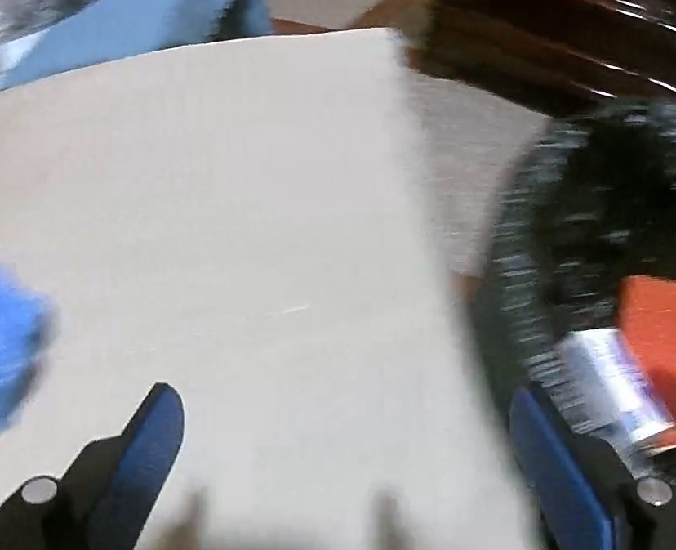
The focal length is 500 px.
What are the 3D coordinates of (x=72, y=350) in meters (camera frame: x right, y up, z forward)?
(-0.165, -0.047, 0.279)

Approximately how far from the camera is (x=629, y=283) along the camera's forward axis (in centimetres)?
39.0

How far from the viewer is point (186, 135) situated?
1.302ft

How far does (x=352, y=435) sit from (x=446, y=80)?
1279 mm

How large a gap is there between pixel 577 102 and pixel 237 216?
1.170 meters

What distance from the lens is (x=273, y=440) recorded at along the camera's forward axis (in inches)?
9.68

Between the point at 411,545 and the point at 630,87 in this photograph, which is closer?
the point at 411,545

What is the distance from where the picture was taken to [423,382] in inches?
10.32

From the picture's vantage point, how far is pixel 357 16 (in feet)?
5.224

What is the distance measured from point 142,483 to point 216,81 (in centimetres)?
42.6

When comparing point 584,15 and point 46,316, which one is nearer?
point 46,316

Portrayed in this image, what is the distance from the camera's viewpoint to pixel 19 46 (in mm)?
567

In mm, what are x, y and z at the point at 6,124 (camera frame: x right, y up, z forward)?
(-357, 159, 438)

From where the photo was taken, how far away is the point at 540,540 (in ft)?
0.711

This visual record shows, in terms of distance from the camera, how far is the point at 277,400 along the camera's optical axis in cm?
25.9

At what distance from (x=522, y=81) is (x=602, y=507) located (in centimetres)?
133.8

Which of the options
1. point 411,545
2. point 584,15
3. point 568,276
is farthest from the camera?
point 584,15

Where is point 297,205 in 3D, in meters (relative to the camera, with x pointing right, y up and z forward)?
(-0.028, 0.047, 0.342)

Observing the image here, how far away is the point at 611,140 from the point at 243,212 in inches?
11.21

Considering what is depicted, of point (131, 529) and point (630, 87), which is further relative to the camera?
point (630, 87)

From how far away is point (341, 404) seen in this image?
257 mm

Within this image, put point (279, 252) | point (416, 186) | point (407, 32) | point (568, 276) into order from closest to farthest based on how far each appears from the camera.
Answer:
1. point (279, 252)
2. point (416, 186)
3. point (568, 276)
4. point (407, 32)

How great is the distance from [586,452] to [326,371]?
0.193m
